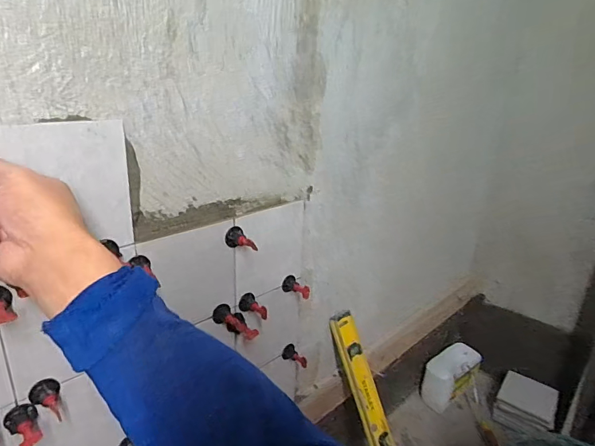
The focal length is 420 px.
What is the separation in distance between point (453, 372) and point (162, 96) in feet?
4.408

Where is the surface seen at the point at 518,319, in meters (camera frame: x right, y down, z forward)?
(0.764, 0.332, 1.453)

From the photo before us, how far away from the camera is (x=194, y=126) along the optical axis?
1.796ft

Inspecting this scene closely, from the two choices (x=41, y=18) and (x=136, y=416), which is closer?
(x=136, y=416)

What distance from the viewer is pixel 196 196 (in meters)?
0.582

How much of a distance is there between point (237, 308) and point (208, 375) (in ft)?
1.193

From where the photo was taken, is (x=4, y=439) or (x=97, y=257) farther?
(x=4, y=439)

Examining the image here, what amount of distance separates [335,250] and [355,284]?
17.0cm

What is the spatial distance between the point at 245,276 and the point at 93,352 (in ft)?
1.197

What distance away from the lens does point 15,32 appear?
1.275 feet

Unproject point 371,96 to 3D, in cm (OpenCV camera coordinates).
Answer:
(13.9, -23.9, 78.9)

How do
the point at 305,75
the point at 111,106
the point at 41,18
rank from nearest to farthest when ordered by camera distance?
the point at 41,18 → the point at 111,106 → the point at 305,75

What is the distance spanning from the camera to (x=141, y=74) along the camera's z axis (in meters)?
0.481

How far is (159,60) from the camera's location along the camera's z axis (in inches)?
19.37

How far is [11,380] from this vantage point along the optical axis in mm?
458

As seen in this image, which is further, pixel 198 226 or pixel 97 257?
pixel 198 226

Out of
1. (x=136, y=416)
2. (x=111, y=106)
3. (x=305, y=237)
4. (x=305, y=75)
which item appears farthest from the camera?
(x=305, y=237)

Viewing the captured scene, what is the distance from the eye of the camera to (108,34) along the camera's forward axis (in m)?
0.444

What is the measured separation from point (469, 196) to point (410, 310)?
0.420 meters

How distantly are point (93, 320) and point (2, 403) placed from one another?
265 mm

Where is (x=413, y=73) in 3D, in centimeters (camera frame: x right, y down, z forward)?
(23.6, -30.4, 85.6)

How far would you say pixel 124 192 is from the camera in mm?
484

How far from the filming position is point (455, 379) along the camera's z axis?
1438mm
